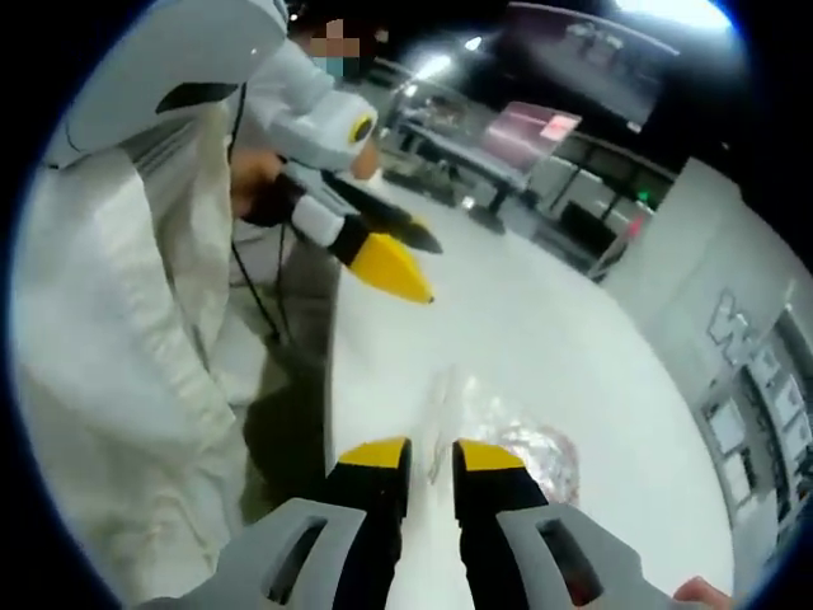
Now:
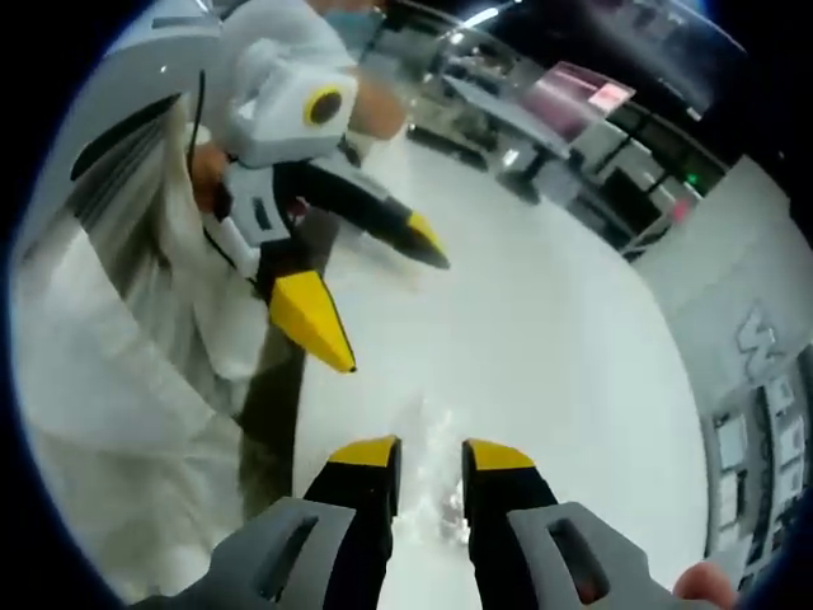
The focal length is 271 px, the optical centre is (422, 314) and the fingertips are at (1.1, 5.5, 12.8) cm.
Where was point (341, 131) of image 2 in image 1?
[355, 156]
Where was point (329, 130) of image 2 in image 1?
[357, 150]
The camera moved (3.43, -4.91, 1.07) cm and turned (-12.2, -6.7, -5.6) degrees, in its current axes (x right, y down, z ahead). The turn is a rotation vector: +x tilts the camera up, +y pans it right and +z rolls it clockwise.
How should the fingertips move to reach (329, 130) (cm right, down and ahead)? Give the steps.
In image 1: (357, 150)
Lens distortion: large, but it has little effect on this depth
Without the rotation = (357, 150) rotated by (12.2, 6.7, 5.6) degrees = (403, 57)
Parallax in x = 403 − 329 = 74 px
Pixels from centre = 403 − 422 = -19 px
Depth = (focal length × move right − pixels from centre × move ahead) / parallax = (271 × 3.43 − (-19) × 1.07) / 74 = (929.53 − (-20.33)) / 74 = 949.86 / 74 = 12.8 cm
Right of the camera ≈ -5.6 cm
Down from the camera ≈ -11.2 cm
Offset = (right, down, depth) − fingertips = (-5.6, -11.2, 12.8) − (1.1, 5.5, 12.8) = (-6.7, -16.7, 0.0) cm
If I closed now, would that point be between the fingertips? no
